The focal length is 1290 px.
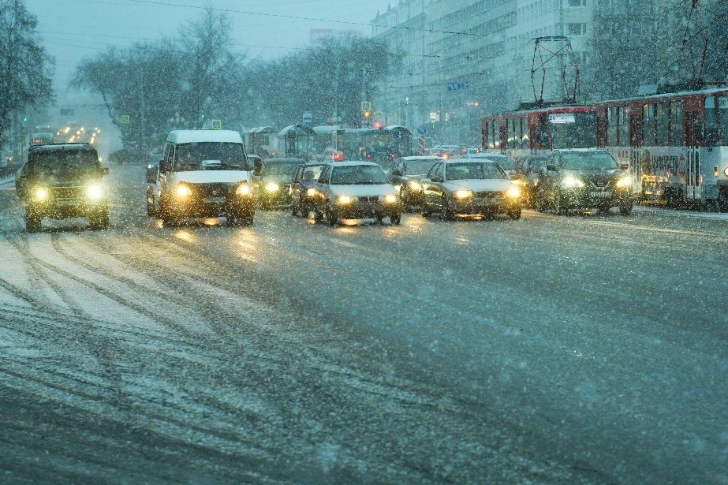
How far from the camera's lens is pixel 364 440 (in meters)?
6.95

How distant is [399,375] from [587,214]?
2521 centimetres

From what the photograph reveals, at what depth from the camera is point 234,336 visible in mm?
11006

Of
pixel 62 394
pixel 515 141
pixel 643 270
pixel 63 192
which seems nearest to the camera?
pixel 62 394

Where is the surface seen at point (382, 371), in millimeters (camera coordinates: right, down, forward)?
(130, 900, 9106)

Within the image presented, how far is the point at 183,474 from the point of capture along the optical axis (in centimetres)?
633

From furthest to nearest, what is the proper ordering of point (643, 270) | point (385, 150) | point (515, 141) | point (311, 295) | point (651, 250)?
point (385, 150) → point (515, 141) → point (651, 250) → point (643, 270) → point (311, 295)

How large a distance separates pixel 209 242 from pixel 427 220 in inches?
340

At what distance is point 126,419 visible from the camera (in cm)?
764

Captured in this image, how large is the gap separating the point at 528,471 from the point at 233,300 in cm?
794

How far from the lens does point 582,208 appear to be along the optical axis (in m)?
33.0

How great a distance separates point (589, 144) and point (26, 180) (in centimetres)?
2173

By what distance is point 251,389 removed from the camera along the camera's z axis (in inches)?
334

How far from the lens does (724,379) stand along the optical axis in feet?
28.1

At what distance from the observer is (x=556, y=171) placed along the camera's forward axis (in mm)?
33169

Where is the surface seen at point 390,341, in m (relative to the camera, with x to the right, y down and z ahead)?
(0.22, 0.80, 10.58)

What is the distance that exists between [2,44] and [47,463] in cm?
6356

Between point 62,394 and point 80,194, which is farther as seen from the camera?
point 80,194

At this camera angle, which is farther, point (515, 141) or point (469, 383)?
point (515, 141)

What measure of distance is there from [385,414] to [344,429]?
1.48 ft

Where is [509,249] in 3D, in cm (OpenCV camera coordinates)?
(234, 12, 2074)

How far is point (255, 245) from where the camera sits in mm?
22400

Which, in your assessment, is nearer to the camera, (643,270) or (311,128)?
(643,270)
